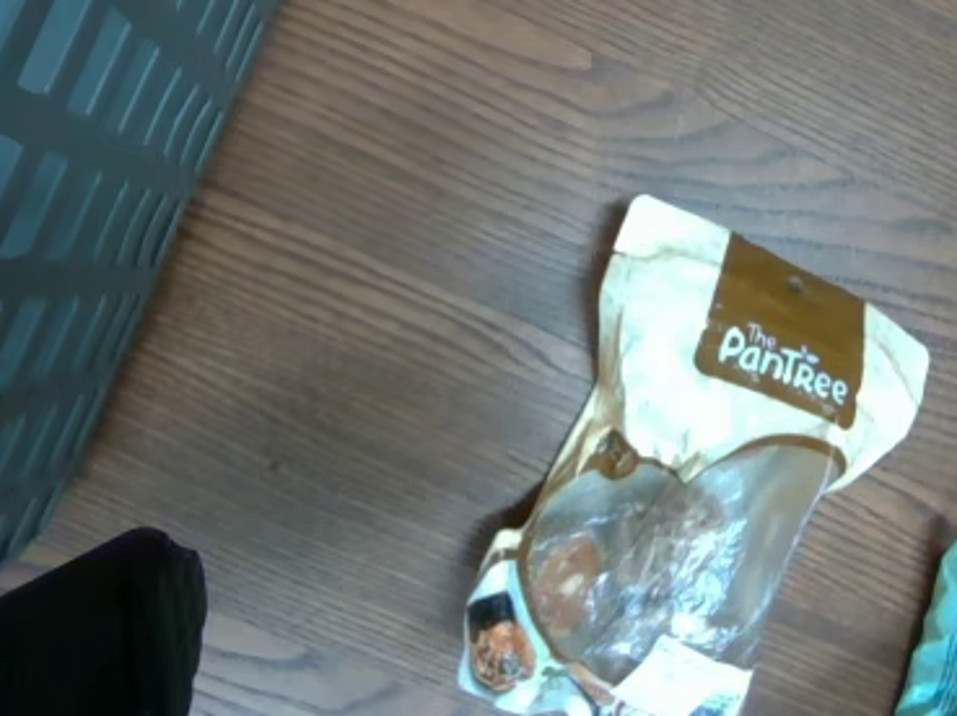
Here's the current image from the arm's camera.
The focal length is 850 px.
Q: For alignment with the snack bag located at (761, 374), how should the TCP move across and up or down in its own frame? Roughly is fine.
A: Go 66mm to the right and 106mm down.
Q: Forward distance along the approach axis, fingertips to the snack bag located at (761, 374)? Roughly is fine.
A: 211mm or so.
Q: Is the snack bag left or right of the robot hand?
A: For the snack bag, it's right.
